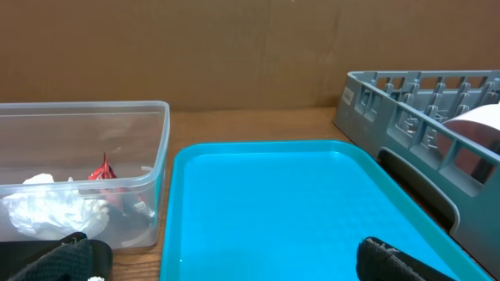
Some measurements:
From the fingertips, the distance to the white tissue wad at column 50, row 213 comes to 21.5 centimetres.
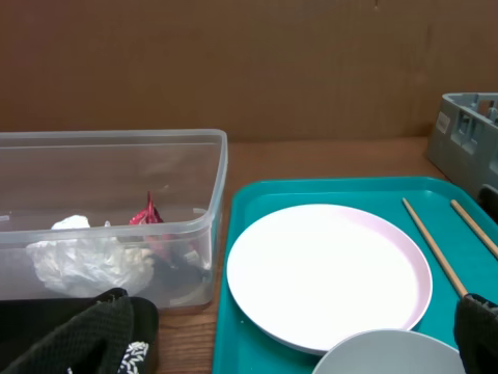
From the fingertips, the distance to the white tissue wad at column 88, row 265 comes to 21.3 centimetres.
